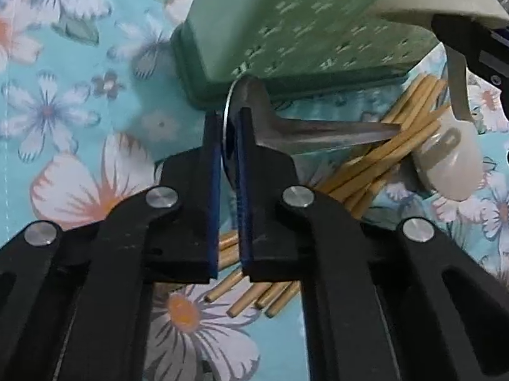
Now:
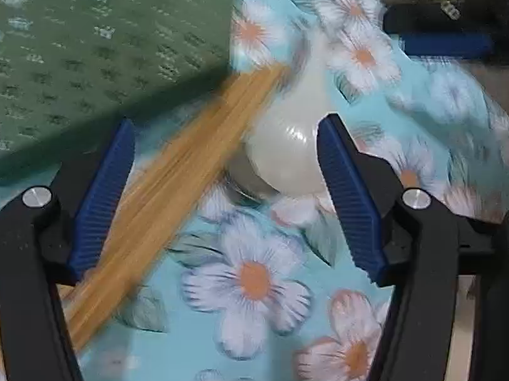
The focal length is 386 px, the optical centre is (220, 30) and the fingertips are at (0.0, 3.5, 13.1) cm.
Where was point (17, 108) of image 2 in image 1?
[289, 44]
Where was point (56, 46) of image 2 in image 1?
[368, 8]
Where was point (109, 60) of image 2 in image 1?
[378, 33]
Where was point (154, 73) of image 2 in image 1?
[383, 55]
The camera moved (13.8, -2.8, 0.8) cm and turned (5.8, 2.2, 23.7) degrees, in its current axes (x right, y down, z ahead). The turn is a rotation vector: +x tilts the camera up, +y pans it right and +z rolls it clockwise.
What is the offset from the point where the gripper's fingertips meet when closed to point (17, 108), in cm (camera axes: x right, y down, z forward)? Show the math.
In image 1: (289, 44)
Lens distortion: too large to triangulate
Estimated depth ≈ 17.8 cm
Right of the camera ≈ -10.6 cm
Down from the camera ≈ 4.1 cm
Offset = (right, down, depth) - fingertips = (-10.6, 4.1, 17.8) - (0.0, 3.5, 13.1) = (-10.6, 0.6, 4.7) cm
Would closing now pinch that exact spot? no
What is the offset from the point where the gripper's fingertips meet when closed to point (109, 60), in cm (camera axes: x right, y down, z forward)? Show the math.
In image 1: (378, 33)
Lens distortion: small
Corrected for the turn = (378, 33) rotated by (-5.8, -2.2, -23.7) degrees = (357, 11)
Disparity in x = 357 - 109 = 248 px
Pixels from centre = 357 - 220 = 137 px
Depth = (focal length * move right - pixels from centre * move ahead) / disparity = (386 * 13.8 - 137 * 0.8) / 248 = (5326.8 - 109.6) / 248 = 5217.2 / 248 = 21.0 cm
Right of the camera ≈ -6.2 cm
Down from the camera ≈ 1.7 cm
Offset = (right, down, depth) - fingertips = (-6.2, 1.7, 21.0) - (0.0, 3.5, 13.1) = (-6.2, -1.8, 7.9) cm
Would closing now pinch that exact spot? no
